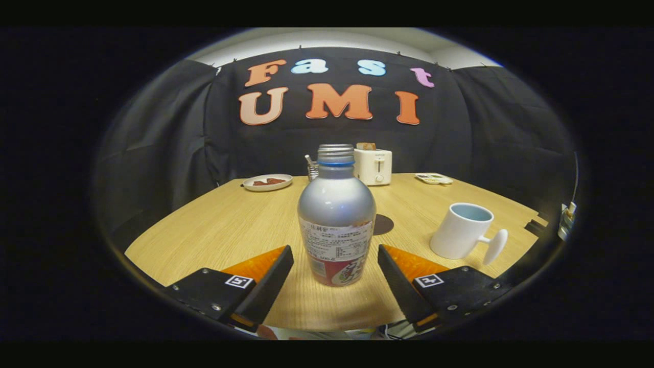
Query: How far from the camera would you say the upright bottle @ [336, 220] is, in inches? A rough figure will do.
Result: 5
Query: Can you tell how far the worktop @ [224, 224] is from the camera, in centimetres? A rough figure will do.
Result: 31
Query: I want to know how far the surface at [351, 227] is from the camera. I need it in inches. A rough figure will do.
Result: 5
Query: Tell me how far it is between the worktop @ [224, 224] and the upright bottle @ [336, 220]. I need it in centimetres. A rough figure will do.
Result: 31
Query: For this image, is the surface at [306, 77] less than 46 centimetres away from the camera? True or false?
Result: false
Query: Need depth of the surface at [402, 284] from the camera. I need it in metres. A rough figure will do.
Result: 0.08
